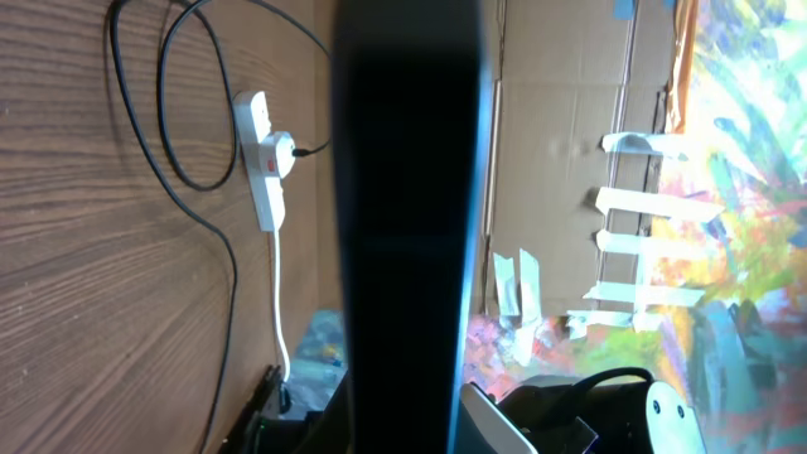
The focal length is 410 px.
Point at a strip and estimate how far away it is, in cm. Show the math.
Pixel: (614, 199)
Edges: (597, 199), (717, 213)
Size in pixels = sqrt((717 - 597)**2 + (213 - 199)**2) = 121 px
Physical size ~ 32.7 cm
Depth = focal length * physical size / size in pixels = 410 * 32.7 / 121 = 110.8 cm
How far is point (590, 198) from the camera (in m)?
1.059
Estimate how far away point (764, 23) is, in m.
0.958
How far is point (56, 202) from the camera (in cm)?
25.2
